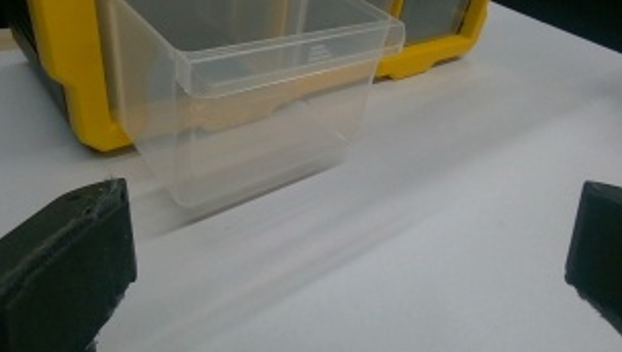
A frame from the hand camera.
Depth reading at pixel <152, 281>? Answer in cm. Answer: about 20 centimetres
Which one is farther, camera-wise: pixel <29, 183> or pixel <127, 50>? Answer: pixel <29, 183>
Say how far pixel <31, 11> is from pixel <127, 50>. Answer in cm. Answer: about 5 centimetres
